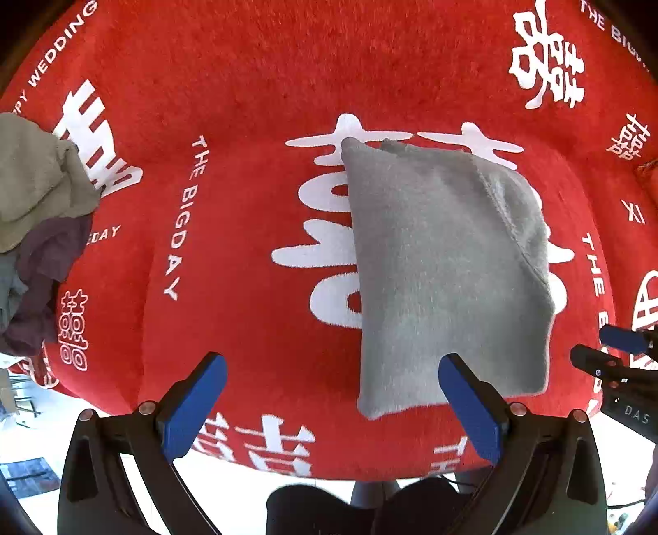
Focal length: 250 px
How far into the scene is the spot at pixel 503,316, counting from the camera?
19.2cm, roughly.
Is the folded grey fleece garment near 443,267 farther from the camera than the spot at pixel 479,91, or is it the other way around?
The farther one is the spot at pixel 479,91.
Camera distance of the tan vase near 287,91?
I can't see the tan vase here.
